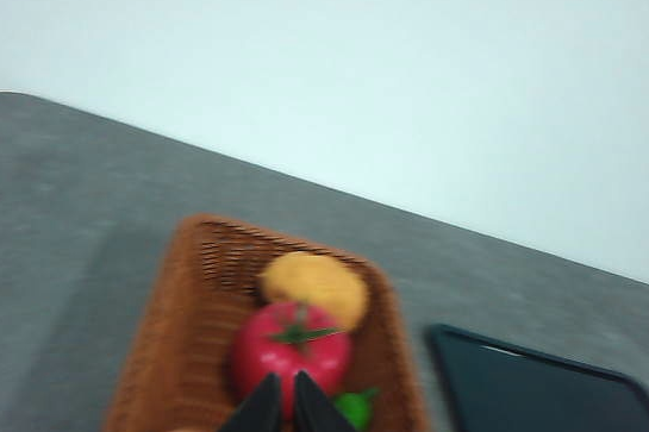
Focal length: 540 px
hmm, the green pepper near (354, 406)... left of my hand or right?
right
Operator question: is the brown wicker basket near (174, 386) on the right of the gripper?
Nope.
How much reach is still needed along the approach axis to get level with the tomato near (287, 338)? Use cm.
I'd say 20.7cm.
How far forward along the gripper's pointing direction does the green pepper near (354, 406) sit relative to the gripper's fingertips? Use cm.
It's 20.8cm.
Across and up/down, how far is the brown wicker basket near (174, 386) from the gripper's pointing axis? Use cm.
Shift 7.9cm left and 14.2cm down.
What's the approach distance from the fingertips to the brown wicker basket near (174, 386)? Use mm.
I'd say 213mm.
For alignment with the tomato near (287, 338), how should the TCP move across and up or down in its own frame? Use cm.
Shift 0.1cm left and 10.1cm down.
